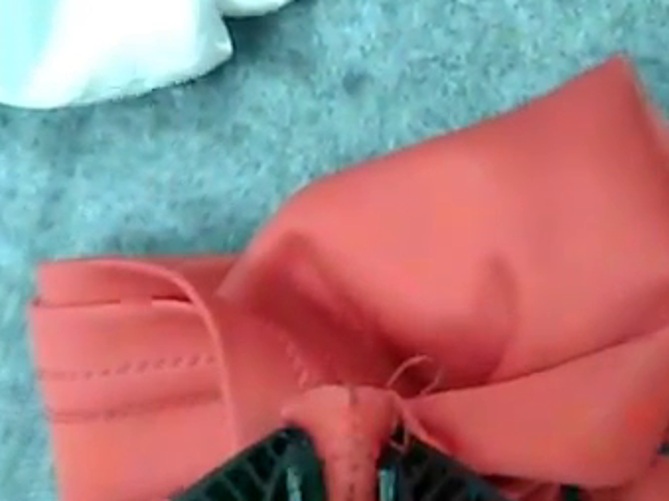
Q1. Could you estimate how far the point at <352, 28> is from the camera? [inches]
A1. 5.8 in.

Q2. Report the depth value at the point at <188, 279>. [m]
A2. 0.132 m.

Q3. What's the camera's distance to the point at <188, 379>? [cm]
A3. 13.8 cm.

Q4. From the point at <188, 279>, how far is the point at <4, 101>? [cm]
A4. 3.7 cm.

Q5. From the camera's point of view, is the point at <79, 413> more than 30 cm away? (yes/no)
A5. No.

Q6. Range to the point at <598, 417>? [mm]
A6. 121 mm.

